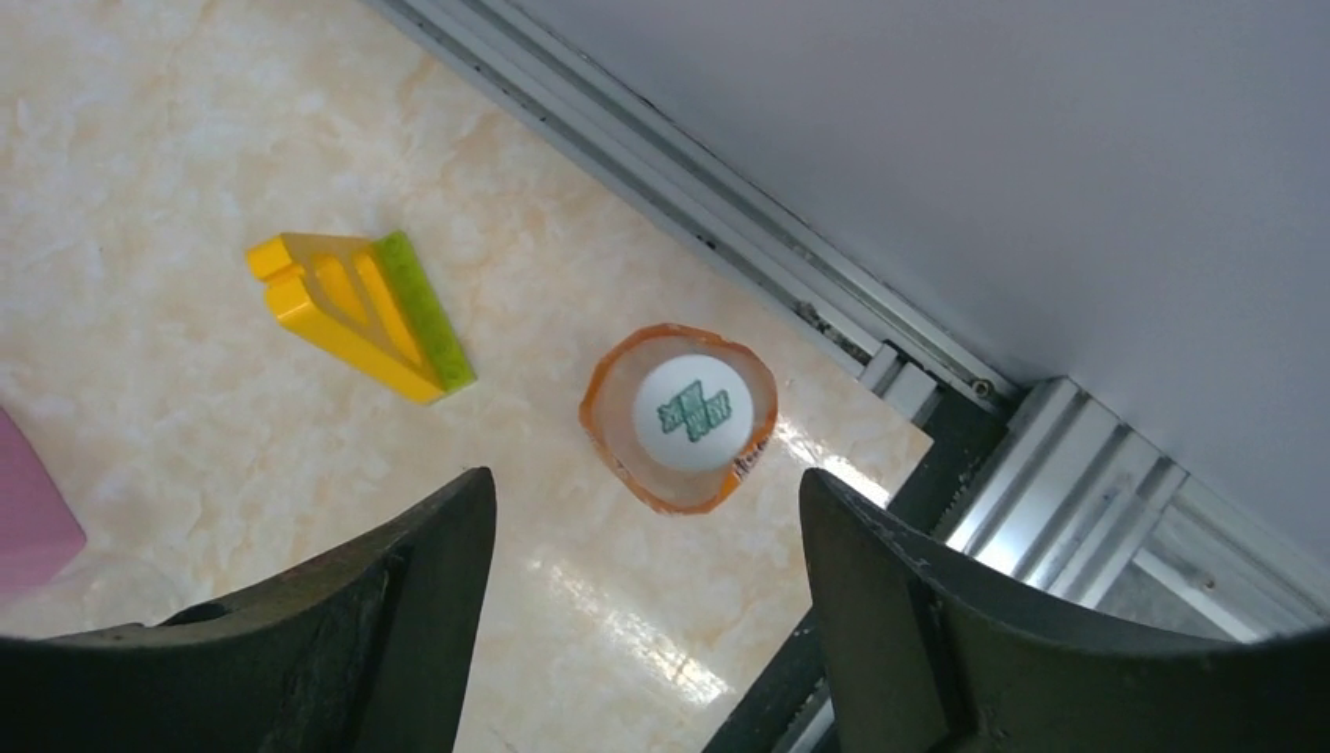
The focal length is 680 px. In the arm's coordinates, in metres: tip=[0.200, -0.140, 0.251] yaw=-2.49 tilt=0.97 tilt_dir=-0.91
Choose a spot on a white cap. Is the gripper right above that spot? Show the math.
White cap: pixel (695, 400)
Going straight down, the gripper lands at: (651, 470)
Error right in the image ≈ 0.011 m
Error up in the image ≈ 0.018 m
Image right, in the arm's axes = (cos(yaw), sin(yaw)) = (cos(-2.49), sin(-2.49)) = (-0.795, -0.606)
Image up, in the arm's axes = (-sin(yaw), cos(yaw)) = (0.606, -0.795)
Move = error right * image right + error up * image up = 0.011 * (-0.795, -0.606) + 0.018 * (0.606, -0.795) = (0.002, -0.021) m
Goal = tip + move = (0.200, -0.140) + (0.002, -0.021) = (0.202, -0.161) m
Length of the move = sqrt(0.002^2 + (-0.021)^2) = 0.021 m
Lined up (within 0.02 m)? 0.021 >= 0.02, so no
